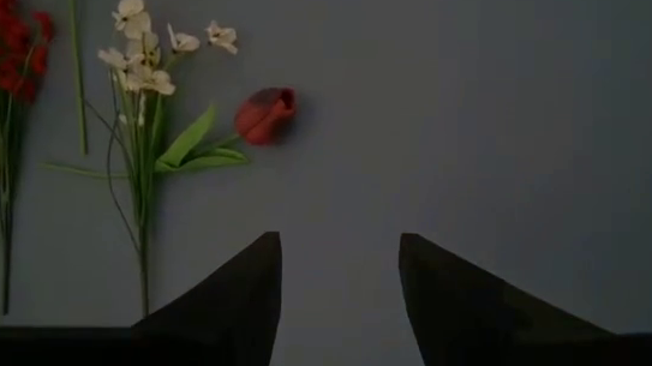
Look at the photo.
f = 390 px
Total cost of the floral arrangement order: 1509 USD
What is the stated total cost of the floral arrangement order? 1509 USD
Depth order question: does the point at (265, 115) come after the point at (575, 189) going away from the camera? yes
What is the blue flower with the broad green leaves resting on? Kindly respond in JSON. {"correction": "The flower with the broad green leaves is red, not blue.", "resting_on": "a plain grey surface"}
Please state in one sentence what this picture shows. The picture shows several flowers with green stems lying on a plain grey surface, with two dark gripper fingers at the bottom edge.
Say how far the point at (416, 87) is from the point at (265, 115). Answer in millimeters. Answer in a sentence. They're about 97mm apart.
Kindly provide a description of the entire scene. The scene is dimly lit and shows a plain grey surface with flowers gathered on the left side, including a cluster of red blooms, a spray of white blossoms and a single red tulip-like flower. The right side of the surface is empty. Two dark gripper fingers extend into view from the bottom.
